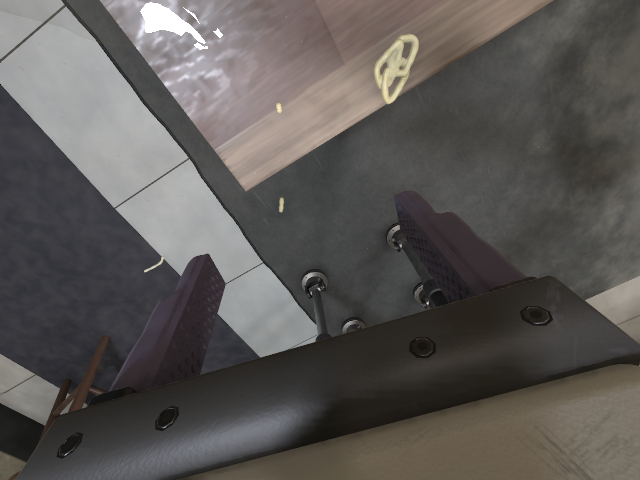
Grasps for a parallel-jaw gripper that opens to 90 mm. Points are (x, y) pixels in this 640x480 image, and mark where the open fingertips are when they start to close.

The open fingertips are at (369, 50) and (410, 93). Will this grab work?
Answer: Yes

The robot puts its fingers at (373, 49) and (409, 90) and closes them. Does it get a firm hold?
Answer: Yes

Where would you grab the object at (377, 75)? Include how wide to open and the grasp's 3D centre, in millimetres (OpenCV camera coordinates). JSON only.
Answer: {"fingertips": [[373, 44], [415, 87]], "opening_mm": 62, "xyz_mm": [78, -179, 325]}

